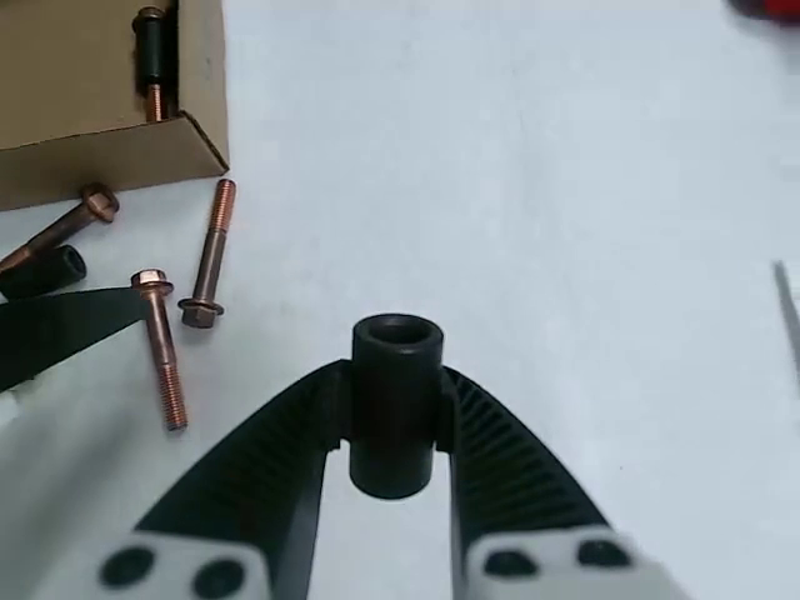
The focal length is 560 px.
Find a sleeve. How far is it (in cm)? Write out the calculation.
Location: (395, 406)
Opposite edges: (391, 499), (400, 314)
Apparent size = sqrt((400 - 391)**2 + (499 - 314)**2) = 185 px
Actual size ~ 4.4 cm
Distance = focal length * actual size / apparent size = 560 * 4.4 / 185 = 13.3 cm
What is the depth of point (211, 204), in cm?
28.6
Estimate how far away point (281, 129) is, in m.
0.294
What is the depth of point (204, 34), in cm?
28.4
